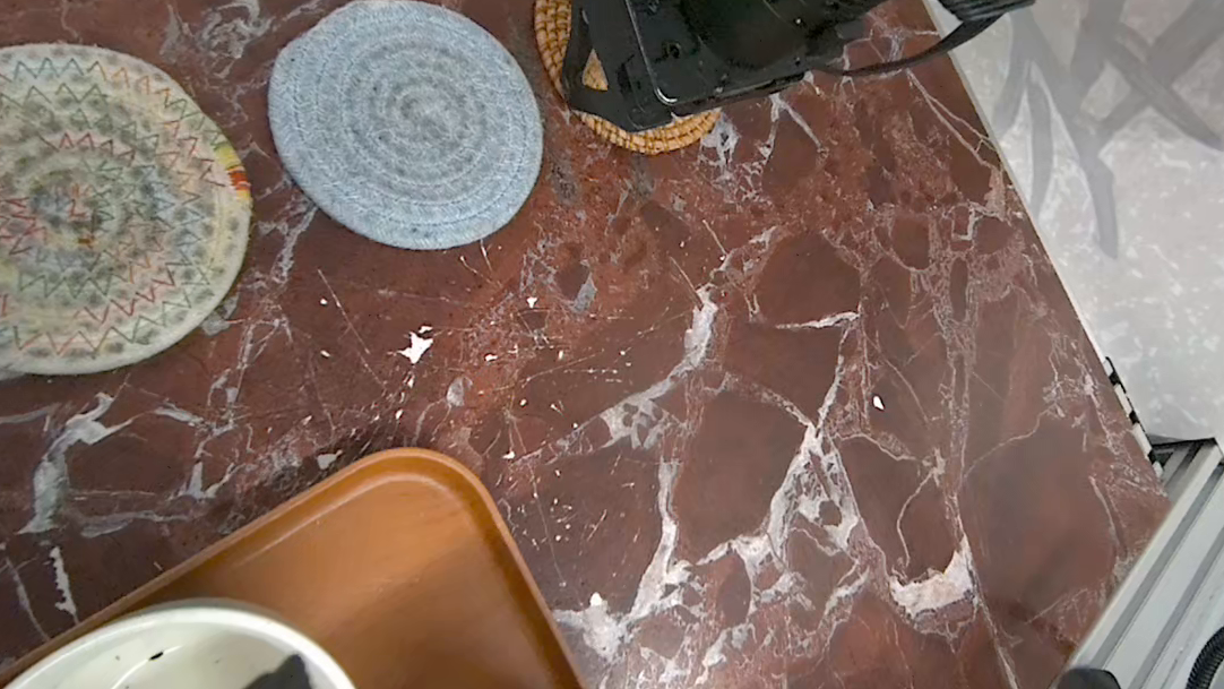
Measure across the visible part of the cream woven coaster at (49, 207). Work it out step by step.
Actual size: about 10.6 cm
Opposite edges: (48, 43), (48, 375)
Size in pixels = 375 - 43 = 332 px
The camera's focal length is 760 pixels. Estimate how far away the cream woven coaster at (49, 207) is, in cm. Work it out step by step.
Distance from the camera = focal length * actual size / size in pixels = 760 * 10.6 / 332 = 24.3 cm
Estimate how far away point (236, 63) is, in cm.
29.5
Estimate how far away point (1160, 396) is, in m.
0.58
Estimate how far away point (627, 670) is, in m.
0.31
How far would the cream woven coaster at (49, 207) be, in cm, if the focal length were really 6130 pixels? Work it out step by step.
Distance from the camera = focal length * actual size / size in pixels = 6130 * 10.6 / 332 = 195.7 cm
